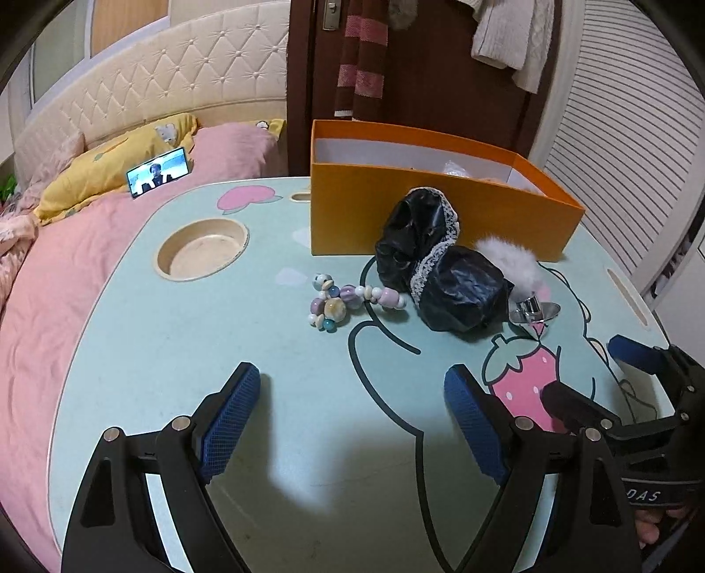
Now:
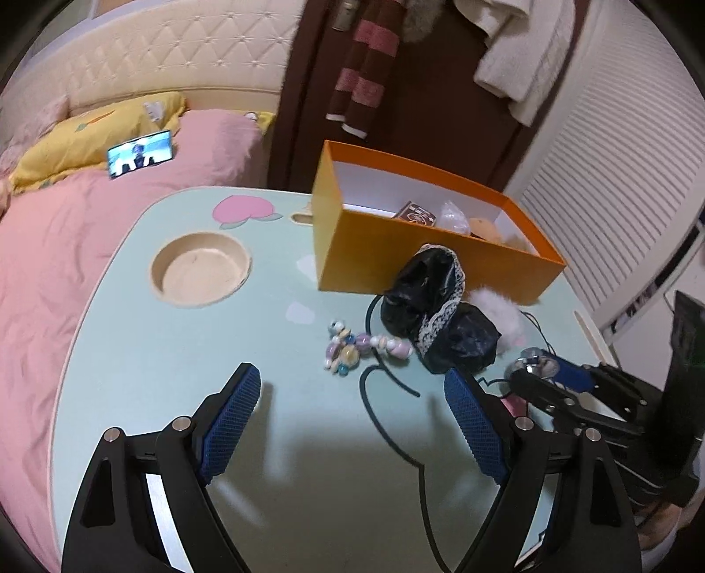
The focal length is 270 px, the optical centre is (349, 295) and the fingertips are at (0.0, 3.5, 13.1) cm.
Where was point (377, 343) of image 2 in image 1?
[362, 293]
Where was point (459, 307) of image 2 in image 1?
[452, 248]
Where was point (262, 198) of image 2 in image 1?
[264, 185]
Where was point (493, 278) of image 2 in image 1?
[502, 228]
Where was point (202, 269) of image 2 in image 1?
[205, 251]
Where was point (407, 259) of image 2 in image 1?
[393, 206]
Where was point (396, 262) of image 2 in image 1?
[383, 212]
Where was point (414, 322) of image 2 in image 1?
[407, 271]
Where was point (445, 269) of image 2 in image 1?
[432, 210]
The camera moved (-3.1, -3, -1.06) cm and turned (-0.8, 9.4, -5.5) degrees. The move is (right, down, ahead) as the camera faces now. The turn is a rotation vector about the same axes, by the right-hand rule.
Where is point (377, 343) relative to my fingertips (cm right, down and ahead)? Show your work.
Same point in image 1: (362, 293)
Lens distortion: small
With the camera's turn undone = (362, 293) rotated by (0.8, -9.4, 5.5) degrees = (318, 288)
Parallax in x = 318 - 377 = -59 px
Pixels from centre = 318 - 349 = -31 px
Depth = (focal length * move right - pixels from centre * move ahead) / parallax = (270 * (-3.1) - (-31) * (-1.06)) / (-59) = (-837 - 32.86) / (-59) = -869.86 / (-59) = 14.7 cm
Right of the camera = (x - centre x) * depth / focal length = (377 - 349) * 14.7 / 270 = 1.5 cm
Down from the camera = (y - centre y) * depth / focal length = (343 - 295) * 14.7 / 270 = 2.6 cm
Offset = (right, down, depth) - fingertips = (1.5, 2.6, 14.7) - (0.0, 3.5, 13.1) = (1.5, -0.9, 1.6) cm
Between the fingers? no
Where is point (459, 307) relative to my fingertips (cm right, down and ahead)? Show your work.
Same point in image 1: (452, 248)
Lens distortion: small
With the camera's turn undone = (452, 248) rotated by (0.8, -9.4, 5.5) degrees = (408, 254)
Parallax in y = 254 - 307 = -53 px
Pixels from centre = 254 - 295 = -41 px
Depth = (focal length * move down - pixels from centre * move ahead) / parallax = (270 * (-3) - (-41) * (-1.06)) / (-53) = (-810 - 43.46) / (-53) = -853.46 / (-53) = 16.1 cm
Right of the camera: about 7.0 cm
Down from the camera: about 0.8 cm
Offset = (right, down, depth) - fingertips = (7.0, 0.8, 16.1) - (0.0, 3.5, 13.1) = (7.0, -2.7, 3.0) cm
Between the fingers? no
